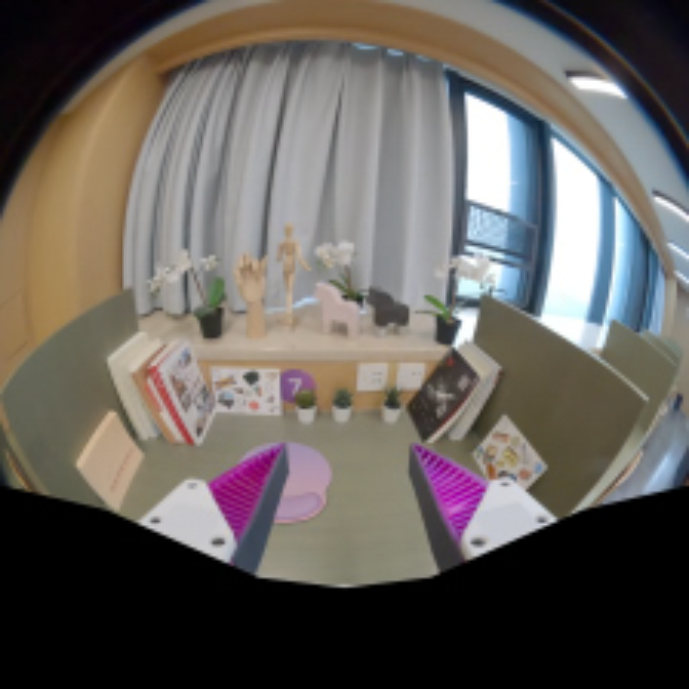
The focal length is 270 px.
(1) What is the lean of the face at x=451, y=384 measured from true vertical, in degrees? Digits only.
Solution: 27
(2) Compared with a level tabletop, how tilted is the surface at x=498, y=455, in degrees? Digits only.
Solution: 68
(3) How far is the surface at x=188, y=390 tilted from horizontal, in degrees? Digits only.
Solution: 77
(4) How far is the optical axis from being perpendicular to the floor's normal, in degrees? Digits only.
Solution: 24
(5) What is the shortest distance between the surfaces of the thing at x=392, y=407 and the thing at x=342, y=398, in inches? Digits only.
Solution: 3.6
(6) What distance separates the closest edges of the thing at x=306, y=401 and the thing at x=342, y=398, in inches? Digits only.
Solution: 2.0
